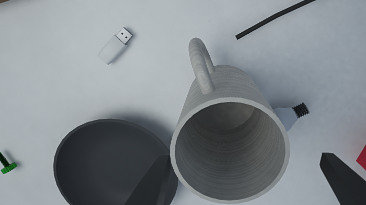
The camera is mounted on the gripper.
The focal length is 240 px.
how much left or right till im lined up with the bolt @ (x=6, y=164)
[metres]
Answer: Left: 0.256 metres
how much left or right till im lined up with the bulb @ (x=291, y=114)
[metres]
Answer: Right: 0.066 metres
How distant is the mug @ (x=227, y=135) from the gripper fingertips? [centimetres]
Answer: 14.3 centimetres
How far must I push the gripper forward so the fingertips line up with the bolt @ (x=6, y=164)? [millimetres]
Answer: 124 millimetres
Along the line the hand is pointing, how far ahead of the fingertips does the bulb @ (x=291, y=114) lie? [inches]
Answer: 4.7 inches
